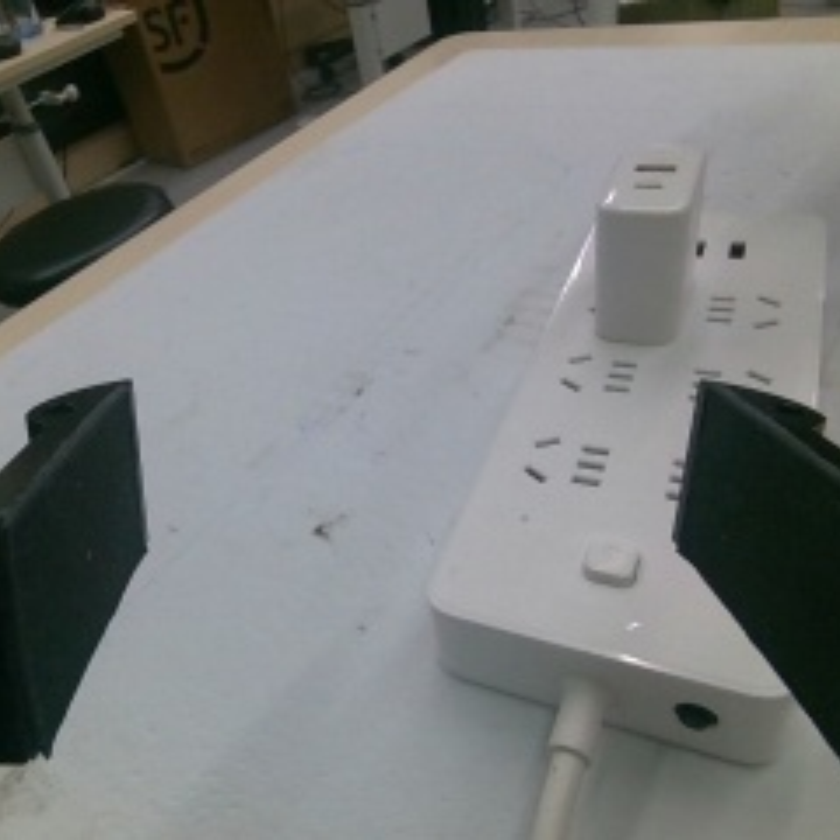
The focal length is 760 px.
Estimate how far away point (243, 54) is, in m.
2.557
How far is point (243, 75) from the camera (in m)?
2.591
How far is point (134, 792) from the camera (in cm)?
20.6
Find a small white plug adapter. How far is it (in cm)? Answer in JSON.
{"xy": [649, 208], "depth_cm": 22.6}
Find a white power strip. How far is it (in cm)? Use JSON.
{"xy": [572, 596], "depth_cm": 18.7}
